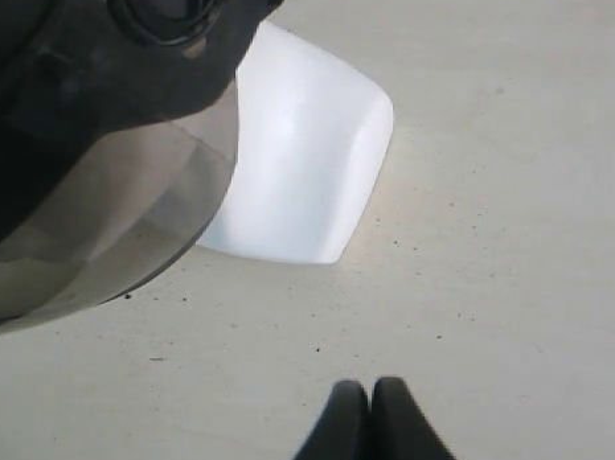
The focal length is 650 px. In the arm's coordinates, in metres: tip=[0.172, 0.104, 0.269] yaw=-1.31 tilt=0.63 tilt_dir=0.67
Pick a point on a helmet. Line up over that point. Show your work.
Helmet: at (27, 81)
Where the gripper would land: (491, 405)
Offset right in the picture ≈ -0.071 m
Offset up in the picture ≈ 0.069 m
Picture right, in the arm's axes = (cos(yaw), sin(yaw)) = (cos(-1.31), sin(-1.31)) = (0.258, -0.966)
Picture up, in the arm's axes = (-sin(yaw), cos(yaw)) = (0.966, 0.258)
Move = offset right × picture right + offset up × picture up = -0.071 × (0.258, -0.966) + 0.069 × (0.966, 0.258) = (0.048, 0.086) m
Target = tip + move = (0.172, 0.104) + (0.048, 0.086) = (0.220, 0.190) m
Length of the move = √(0.048² + 0.086²) = 0.098 m
Lined up to begin with (within 0.02 m)? 0.098 ≥ 0.02, so no
